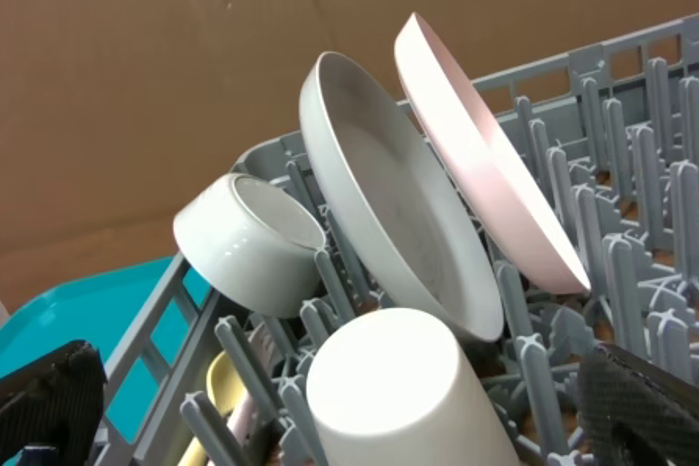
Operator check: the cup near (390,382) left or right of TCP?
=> Right
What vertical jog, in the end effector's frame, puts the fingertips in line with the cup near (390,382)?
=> Down: 5.7 cm
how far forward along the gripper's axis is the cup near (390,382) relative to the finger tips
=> 5.2 cm
